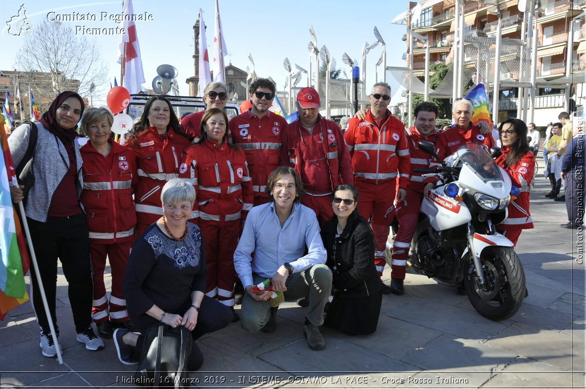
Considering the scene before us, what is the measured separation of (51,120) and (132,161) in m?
0.68

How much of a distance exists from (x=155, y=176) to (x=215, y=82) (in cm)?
133

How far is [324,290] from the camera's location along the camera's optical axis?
11.5 ft

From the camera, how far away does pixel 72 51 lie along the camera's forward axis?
21.5 metres

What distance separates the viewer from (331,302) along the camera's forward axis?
12.7 feet

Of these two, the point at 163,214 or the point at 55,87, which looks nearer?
the point at 163,214

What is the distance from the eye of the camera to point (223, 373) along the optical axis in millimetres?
3080

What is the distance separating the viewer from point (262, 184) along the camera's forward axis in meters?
4.41

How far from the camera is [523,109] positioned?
52.2ft

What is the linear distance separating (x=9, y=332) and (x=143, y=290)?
5.57ft

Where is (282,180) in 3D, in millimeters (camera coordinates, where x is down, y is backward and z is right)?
(-114, -3680, -89)

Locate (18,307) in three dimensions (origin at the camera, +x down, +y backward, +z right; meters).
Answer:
(1.13, -4.45, -2.72)

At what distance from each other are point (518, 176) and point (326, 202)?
1937 mm

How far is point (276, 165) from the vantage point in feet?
14.6

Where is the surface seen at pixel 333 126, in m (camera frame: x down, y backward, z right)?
(-0.68, -4.49, 0.40)

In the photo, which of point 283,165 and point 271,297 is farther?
point 283,165

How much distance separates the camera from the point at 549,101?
36.4m

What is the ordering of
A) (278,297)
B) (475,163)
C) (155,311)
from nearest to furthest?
(155,311) → (278,297) → (475,163)

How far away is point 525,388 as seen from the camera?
286 centimetres

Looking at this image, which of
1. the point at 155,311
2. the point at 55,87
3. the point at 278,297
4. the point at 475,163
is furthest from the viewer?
the point at 55,87

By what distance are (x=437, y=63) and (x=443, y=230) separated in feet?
142

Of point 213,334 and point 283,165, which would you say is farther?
point 283,165

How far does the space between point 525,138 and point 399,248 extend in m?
1.70
